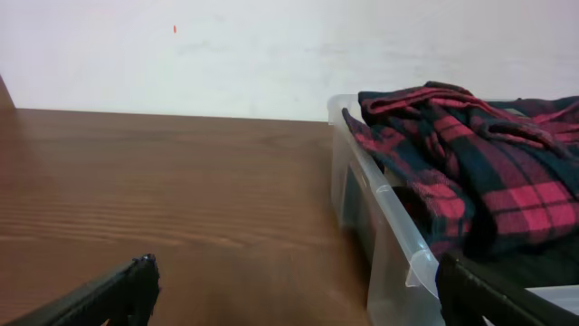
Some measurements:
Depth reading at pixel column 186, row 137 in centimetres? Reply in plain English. About 53.1 centimetres.
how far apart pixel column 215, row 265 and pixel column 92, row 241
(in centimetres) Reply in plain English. approx 14.2 centimetres
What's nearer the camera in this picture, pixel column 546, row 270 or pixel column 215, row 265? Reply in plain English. Pixel column 546, row 270 is nearer.
